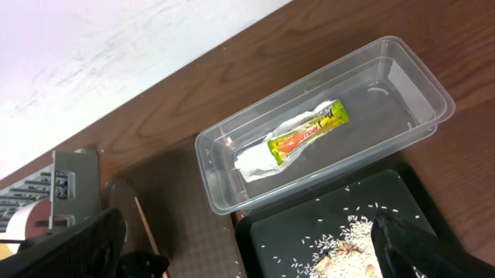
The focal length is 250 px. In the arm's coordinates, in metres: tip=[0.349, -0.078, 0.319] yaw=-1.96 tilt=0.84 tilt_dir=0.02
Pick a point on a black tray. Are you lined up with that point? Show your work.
Black tray: at (272, 231)
Going straight down, the gripper lands at: (331, 224)
Error right in the picture ≈ -0.094 m
Error up in the picture ≈ -0.011 m
Picture right, in the arm's axes = (cos(yaw), sin(yaw)) = (cos(-1.96), sin(-1.96)) = (-0.379, -0.925)
Picture up, in the arm's axes = (-sin(yaw), cos(yaw)) = (0.925, -0.379)
Move = error right * picture right + error up * picture up = -0.094 * (-0.379, -0.925) + (-0.011) * (0.925, -0.379) = (0.025, 0.091) m
New position = tip + move = (0.349, -0.078) + (0.025, 0.091) = (0.374, 0.013) m
Distance to move = sqrt(0.025^2 + 0.091^2) = 0.094 m
Lined up (within 0.02 m)? 0.094 >= 0.02, so no
